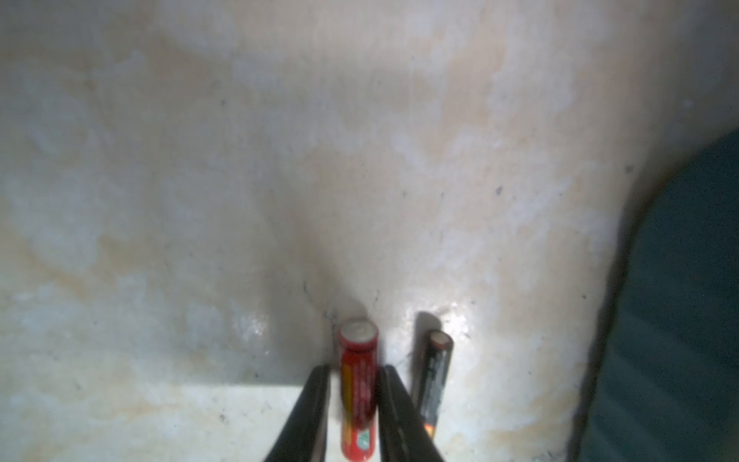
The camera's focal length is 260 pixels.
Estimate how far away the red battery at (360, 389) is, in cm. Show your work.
Physical size: about 1.1 cm
Edge pixels: (341, 389), (374, 389)
Size in pixels = 374 - 341 = 33 px
Distance from the camera = focal length * physical size / size in pixels = 260 * 1.1 / 33 = 8.7 cm
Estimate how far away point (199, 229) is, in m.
0.081
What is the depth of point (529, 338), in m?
0.099
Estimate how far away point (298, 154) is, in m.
0.077
